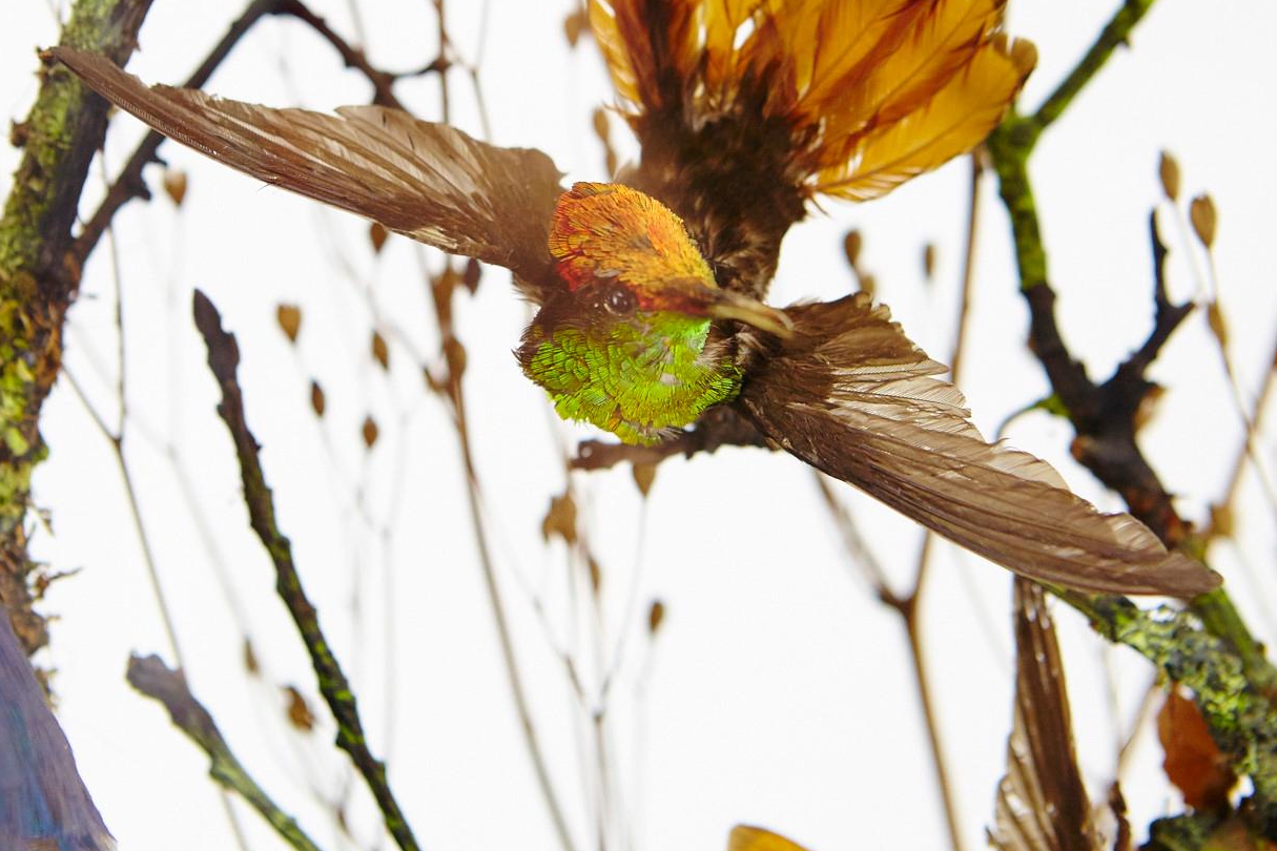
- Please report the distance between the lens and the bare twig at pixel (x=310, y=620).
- That's 184 mm.
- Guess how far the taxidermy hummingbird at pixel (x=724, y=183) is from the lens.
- Around 164 mm.
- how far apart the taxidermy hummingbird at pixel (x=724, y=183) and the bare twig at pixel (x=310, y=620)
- My estimate is 65 mm.
